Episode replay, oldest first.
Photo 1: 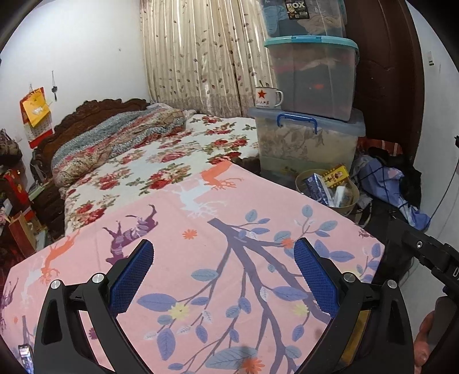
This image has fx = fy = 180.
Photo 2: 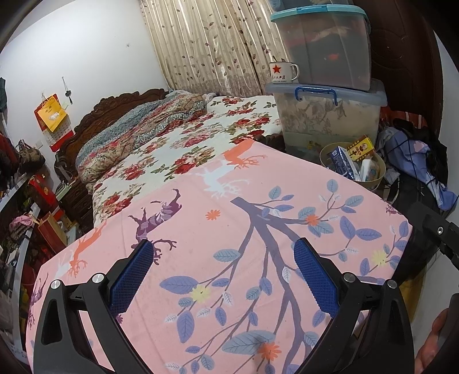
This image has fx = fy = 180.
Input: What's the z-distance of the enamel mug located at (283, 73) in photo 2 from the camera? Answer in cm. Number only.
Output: 51.1
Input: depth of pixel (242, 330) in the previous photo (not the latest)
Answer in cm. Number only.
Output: 19.4
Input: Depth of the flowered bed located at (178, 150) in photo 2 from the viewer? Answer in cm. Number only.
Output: 97.7
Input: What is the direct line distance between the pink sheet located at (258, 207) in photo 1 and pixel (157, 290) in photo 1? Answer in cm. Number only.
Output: 29.2
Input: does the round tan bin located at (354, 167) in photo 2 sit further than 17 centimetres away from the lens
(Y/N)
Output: Y.
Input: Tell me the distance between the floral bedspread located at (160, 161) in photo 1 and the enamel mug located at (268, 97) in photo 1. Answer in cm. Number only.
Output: 68.4
